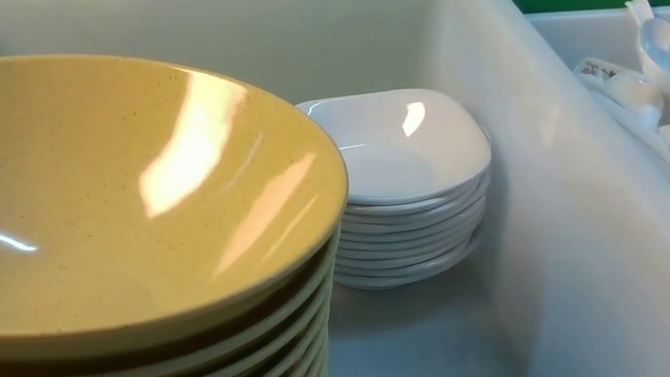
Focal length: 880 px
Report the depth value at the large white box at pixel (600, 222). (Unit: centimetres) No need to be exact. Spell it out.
Forty-two centimetres
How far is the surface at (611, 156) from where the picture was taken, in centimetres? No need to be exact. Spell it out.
Forty-three centimetres
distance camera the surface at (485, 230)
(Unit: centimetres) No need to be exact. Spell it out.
Fifty-six centimetres
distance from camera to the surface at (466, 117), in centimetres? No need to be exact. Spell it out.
Fifty-seven centimetres
